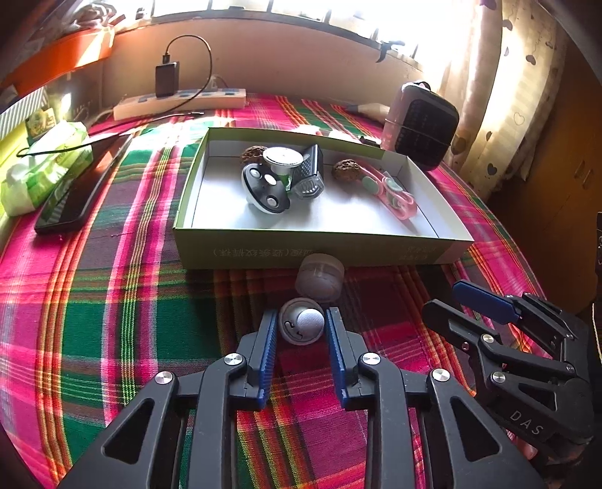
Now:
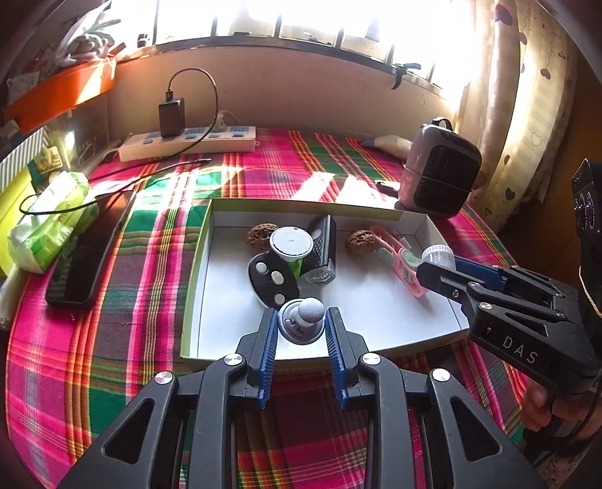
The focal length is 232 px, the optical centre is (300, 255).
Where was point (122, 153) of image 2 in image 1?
[116, 111]
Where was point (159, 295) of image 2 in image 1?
[152, 208]
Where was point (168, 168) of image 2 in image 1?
[163, 118]
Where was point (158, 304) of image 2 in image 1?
[151, 215]
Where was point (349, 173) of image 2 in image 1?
[333, 128]
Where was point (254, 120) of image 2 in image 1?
[244, 85]
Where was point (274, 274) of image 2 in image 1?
[266, 176]
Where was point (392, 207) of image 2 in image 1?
hidden
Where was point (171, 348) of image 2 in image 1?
[160, 250]
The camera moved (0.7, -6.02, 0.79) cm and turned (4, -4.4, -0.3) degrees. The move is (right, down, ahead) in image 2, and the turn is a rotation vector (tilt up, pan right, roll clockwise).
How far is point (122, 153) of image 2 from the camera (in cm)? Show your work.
In image 1: (116, 111)
Lens distortion: too large to triangulate
Depth ≈ 29.0 cm
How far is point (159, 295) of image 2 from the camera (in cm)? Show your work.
In image 1: (152, 208)
Lens distortion: too large to triangulate
Depth ≈ 16.2 cm
